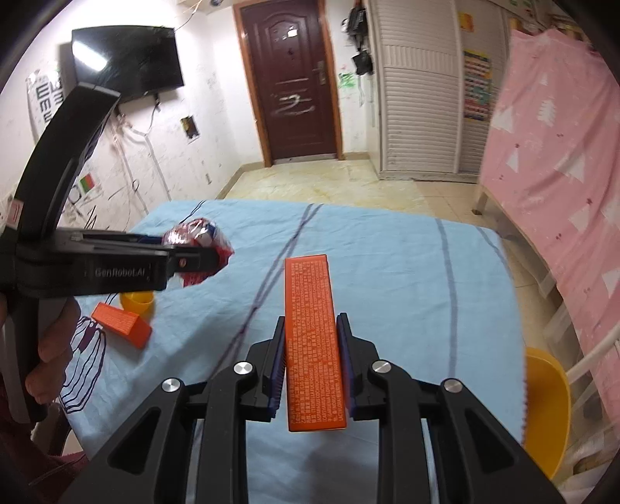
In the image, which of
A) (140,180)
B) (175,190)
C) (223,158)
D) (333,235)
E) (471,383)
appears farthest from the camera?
(223,158)

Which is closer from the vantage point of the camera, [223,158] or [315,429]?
[315,429]

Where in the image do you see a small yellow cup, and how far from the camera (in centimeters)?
[136,301], 20.8 centimeters

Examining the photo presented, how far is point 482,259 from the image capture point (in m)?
0.21

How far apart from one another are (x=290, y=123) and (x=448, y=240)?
252.5 cm

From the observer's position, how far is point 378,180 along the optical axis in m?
1.99

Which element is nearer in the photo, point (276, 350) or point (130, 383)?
point (276, 350)

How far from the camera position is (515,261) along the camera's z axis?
1.09 m

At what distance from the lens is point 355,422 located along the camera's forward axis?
0.12m

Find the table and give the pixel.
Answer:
(407, 271)

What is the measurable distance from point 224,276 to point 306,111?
249.7 centimetres

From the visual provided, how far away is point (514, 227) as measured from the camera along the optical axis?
1244mm

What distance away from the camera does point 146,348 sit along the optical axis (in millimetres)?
175

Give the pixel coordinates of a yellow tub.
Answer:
(546, 392)

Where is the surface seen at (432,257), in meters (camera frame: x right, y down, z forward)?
(0.123, -0.007, 0.220)

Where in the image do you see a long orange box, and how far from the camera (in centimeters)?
(310,341), 10.0 centimeters

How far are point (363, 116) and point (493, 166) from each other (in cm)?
147.1

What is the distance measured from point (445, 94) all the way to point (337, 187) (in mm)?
1312

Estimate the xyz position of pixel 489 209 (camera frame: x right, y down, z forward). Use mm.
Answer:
(1460, -447, 1506)

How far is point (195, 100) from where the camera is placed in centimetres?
147.4

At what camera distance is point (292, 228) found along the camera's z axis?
0.921ft
